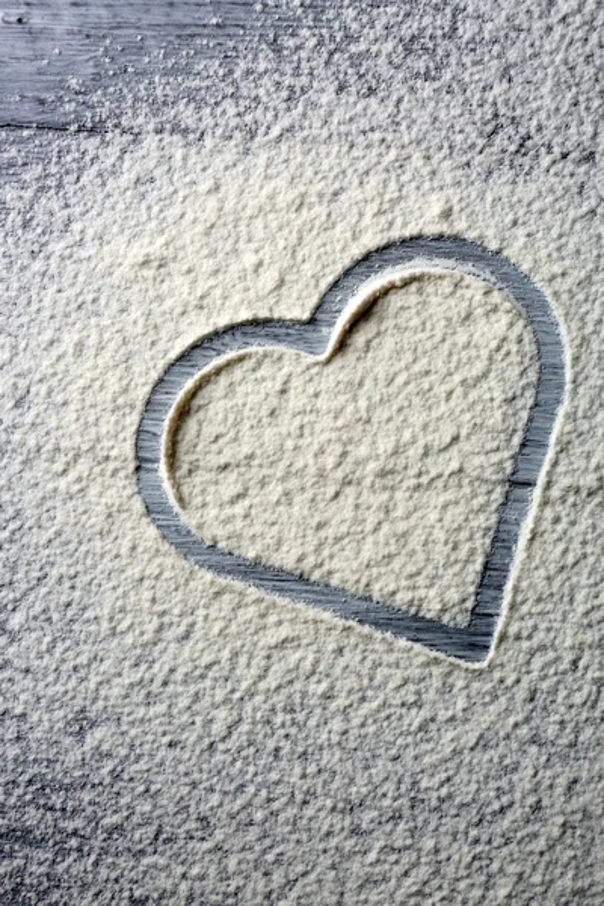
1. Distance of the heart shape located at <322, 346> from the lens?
43.9 centimeters.
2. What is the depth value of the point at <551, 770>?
44.1 centimeters.
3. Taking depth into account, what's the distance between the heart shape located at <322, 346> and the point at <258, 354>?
1.7 centimeters.
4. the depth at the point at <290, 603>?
44.3 centimeters.
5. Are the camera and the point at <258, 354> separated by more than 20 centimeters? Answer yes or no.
Yes.
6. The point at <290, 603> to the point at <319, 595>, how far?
0.8 centimeters.
